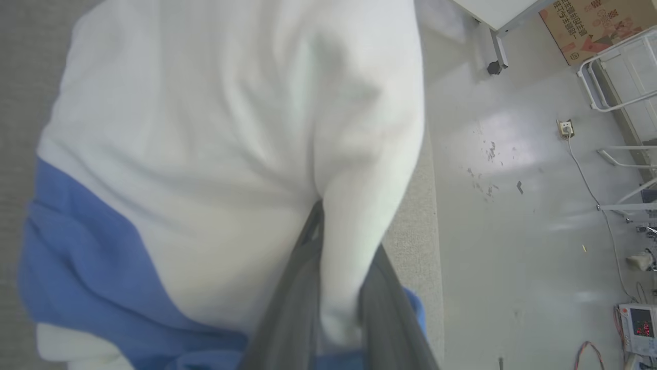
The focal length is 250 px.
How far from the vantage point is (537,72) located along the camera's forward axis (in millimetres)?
1319

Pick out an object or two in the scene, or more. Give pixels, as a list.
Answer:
- floor (513, 180)
- garment (206, 128)

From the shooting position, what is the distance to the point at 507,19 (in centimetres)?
104.2

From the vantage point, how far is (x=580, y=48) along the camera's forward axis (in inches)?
67.97

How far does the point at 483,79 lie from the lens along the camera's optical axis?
1013 millimetres

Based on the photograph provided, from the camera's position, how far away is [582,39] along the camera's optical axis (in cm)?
169.3

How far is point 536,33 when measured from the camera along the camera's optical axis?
1492mm

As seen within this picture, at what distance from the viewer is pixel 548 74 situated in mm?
1402

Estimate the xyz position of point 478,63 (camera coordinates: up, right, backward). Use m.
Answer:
(0.491, 0.602, -1.019)

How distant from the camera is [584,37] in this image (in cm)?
167.5
